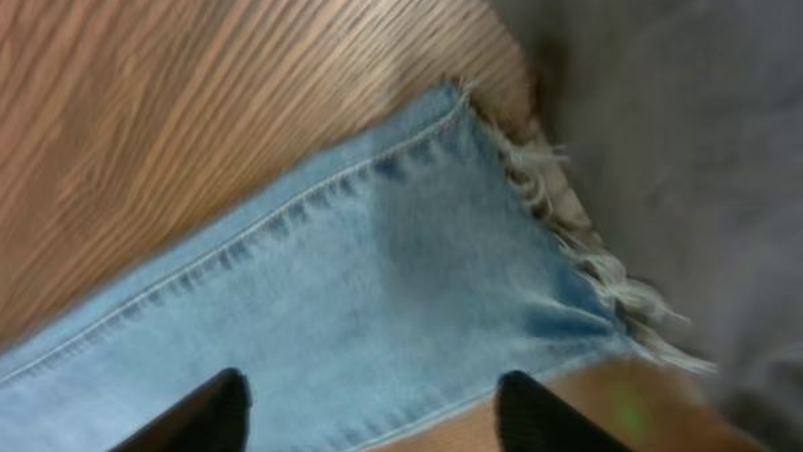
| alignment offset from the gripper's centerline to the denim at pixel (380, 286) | 0.003 meters right, 0.028 meters down |
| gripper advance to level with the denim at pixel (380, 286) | 0.089 meters |
